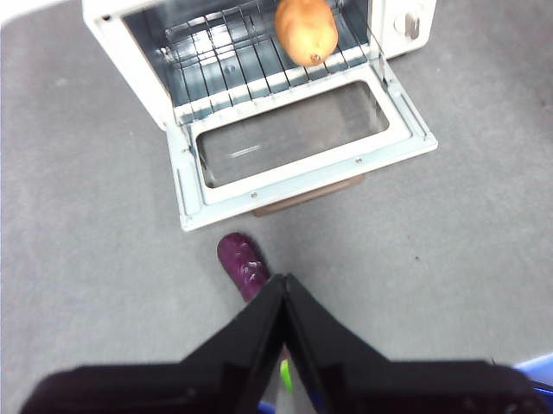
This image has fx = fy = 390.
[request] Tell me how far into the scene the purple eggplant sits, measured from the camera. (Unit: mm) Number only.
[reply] 414
